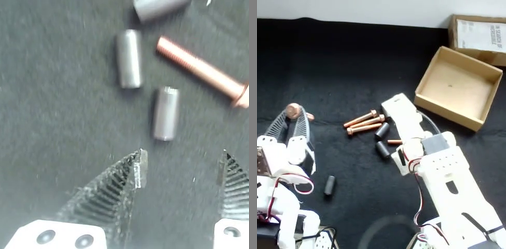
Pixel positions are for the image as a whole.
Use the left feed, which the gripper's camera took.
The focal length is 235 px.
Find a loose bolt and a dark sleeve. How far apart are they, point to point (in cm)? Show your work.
Loose bolt: pixel (207, 71), depth ≈ 16.5 cm
Dark sleeve: pixel (166, 112), depth ≈ 17.8 cm
Gap in the image plane ≈ 4.0 cm
Depth gap = 17.8 − 16.5 = 1.3 cm
Distance = √(gap in the image plane² + depth gap²) = √(4.0² + 1.3²) = 4.2 cm
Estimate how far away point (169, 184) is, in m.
0.192
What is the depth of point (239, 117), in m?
0.182
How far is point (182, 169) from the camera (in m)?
0.189
